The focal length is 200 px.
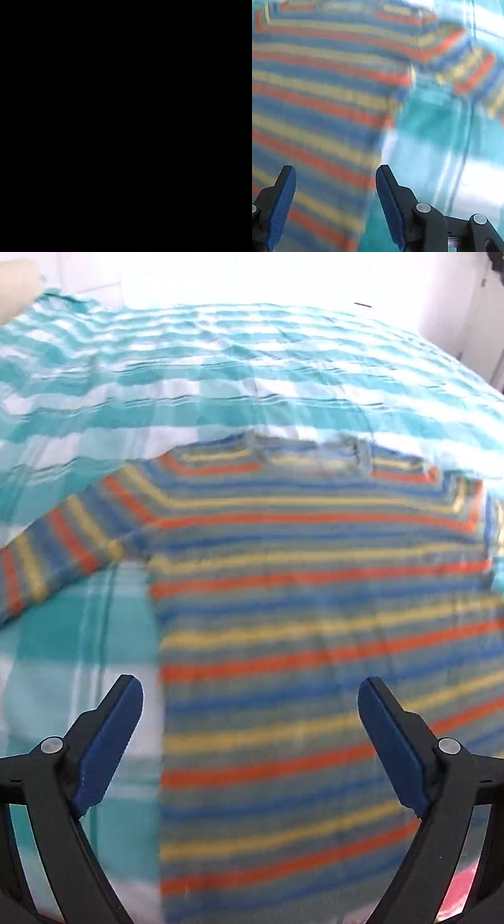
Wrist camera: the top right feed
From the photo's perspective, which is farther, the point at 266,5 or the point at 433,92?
the point at 266,5

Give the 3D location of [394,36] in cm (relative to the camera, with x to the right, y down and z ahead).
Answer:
(3.6, -16.4, 34.2)

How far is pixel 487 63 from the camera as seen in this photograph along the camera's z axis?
0.305 m

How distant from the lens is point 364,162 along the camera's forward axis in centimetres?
25.3

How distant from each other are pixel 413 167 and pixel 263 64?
0.338 meters

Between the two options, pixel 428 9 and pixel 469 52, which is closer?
pixel 469 52

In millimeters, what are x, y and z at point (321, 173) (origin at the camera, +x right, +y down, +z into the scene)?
(-73, 63, 249)

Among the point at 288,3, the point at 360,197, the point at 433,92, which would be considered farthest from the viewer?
the point at 288,3

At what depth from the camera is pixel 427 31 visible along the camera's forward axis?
33.9 centimetres

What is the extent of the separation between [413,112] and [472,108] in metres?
0.095

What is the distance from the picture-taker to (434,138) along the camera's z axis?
263 mm

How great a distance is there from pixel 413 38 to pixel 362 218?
0.302 m

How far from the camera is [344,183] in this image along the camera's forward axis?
0.796 feet

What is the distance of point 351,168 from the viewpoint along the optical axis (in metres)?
0.251

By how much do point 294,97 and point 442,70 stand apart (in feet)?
0.813

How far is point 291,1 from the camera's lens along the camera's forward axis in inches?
16.63

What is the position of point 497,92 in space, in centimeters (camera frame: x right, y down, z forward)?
(20.2, -5.1, 28.4)

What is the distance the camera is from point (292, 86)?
0.309 metres

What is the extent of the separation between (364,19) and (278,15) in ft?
0.777

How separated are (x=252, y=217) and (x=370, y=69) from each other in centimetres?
28.5

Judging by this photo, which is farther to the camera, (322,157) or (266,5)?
(266,5)

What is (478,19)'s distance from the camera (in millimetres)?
342

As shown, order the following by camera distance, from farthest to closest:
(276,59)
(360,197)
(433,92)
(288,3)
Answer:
1. (288,3)
2. (276,59)
3. (433,92)
4. (360,197)
